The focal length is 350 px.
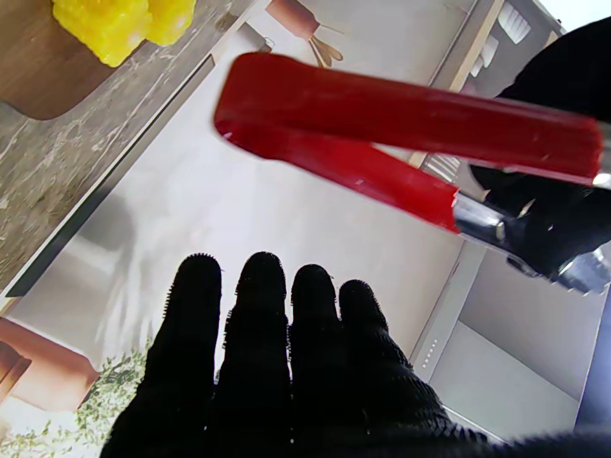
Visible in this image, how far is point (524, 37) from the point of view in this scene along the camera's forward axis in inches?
39.53

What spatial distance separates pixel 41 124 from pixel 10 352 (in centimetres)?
38.5

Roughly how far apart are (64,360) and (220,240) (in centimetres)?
28.4

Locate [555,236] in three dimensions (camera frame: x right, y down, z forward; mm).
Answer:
(135, 4, 177)

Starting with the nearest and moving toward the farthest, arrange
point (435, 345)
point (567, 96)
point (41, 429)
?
1. point (567, 96)
2. point (41, 429)
3. point (435, 345)

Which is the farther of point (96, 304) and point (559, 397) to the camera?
point (559, 397)

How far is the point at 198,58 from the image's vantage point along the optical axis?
20.97 inches

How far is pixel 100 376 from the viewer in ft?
1.80

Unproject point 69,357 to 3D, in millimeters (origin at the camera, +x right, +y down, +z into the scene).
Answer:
(-345, 190, 537)

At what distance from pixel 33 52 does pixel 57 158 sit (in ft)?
0.53

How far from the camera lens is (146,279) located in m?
0.59

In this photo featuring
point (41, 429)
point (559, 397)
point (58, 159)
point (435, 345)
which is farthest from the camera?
point (559, 397)

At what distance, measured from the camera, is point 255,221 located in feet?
2.16

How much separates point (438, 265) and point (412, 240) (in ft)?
0.30

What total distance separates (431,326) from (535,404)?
1.346ft

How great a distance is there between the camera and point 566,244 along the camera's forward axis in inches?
6.74

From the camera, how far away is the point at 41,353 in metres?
0.53

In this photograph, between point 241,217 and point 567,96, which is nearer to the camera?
point 567,96

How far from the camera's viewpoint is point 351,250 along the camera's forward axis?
71.6 centimetres

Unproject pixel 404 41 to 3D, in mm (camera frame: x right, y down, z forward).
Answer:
(243, -459, 830)

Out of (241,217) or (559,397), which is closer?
(241,217)

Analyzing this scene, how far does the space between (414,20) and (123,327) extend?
36.33 inches

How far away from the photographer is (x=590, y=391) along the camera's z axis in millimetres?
905
